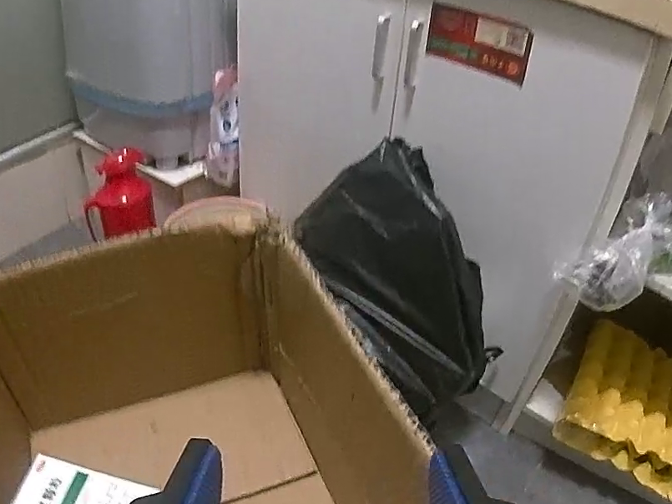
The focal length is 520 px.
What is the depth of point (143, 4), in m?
0.779
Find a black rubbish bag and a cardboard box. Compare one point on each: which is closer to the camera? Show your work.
Black rubbish bag: pixel (379, 237), depth ≈ 71.1 cm
Cardboard box: pixel (124, 350), depth ≈ 34.6 cm
Depths: 34.6 < 71.1
Answer: cardboard box
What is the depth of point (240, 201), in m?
1.053
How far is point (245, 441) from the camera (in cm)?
37.0
